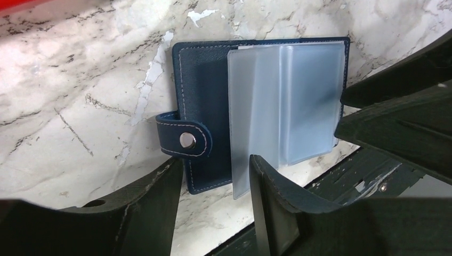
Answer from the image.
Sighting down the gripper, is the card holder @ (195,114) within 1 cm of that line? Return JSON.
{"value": false}
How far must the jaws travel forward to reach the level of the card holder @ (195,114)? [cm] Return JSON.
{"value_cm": 2.3}
